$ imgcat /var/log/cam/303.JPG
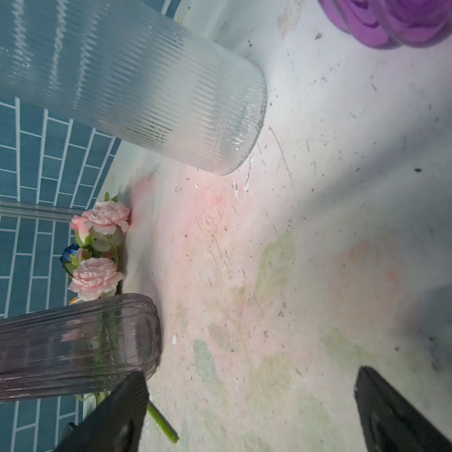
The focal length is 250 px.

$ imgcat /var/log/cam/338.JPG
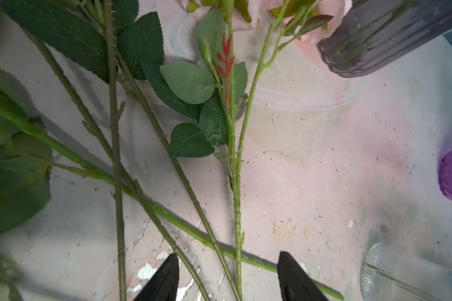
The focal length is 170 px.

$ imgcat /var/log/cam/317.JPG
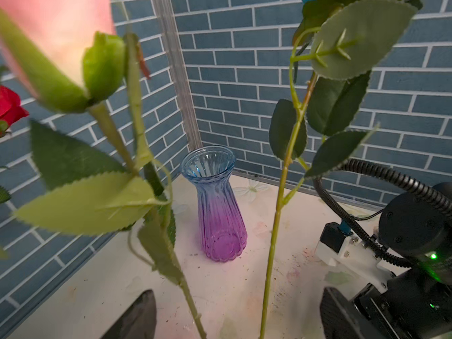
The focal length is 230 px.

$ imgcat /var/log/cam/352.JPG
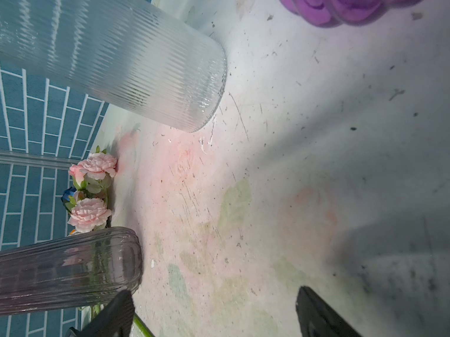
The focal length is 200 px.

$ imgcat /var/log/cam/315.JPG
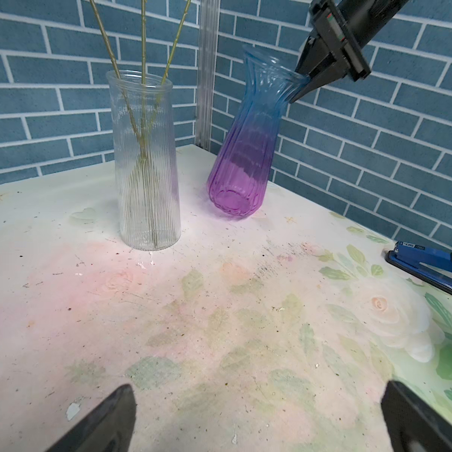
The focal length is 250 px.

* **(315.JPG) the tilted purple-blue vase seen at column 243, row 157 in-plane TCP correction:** 1.1 inches to the left, then 0.8 inches up
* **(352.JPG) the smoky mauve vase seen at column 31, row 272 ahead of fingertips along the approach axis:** 4.2 inches
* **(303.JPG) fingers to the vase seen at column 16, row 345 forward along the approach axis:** 4.4 inches
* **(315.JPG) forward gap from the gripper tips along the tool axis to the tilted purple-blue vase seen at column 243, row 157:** 13.8 inches
